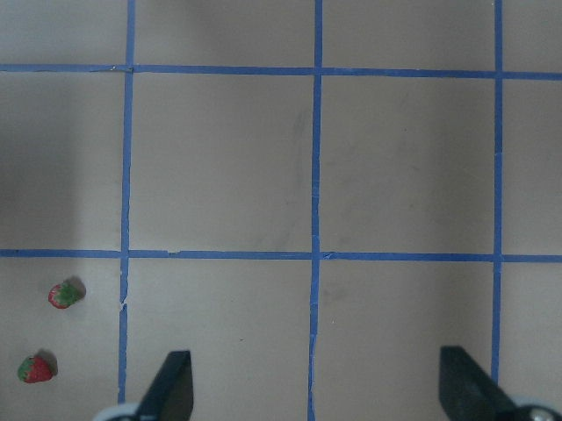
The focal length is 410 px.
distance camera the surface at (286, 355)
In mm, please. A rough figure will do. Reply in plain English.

Around 524mm.

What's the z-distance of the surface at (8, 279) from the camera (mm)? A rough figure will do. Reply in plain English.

Depth: 518mm.

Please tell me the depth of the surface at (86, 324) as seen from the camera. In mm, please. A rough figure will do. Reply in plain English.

Somewhere near 520mm.

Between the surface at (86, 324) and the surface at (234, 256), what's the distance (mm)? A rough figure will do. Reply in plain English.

Straight line: 207mm.

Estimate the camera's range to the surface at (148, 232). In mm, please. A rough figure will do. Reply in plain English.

Somewhere near 521mm.

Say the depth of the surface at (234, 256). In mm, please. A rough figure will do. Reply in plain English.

Around 523mm.

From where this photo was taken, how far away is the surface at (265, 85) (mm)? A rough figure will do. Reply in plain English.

Estimated at 523mm.

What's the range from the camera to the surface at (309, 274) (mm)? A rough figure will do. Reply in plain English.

Approximately 525mm.

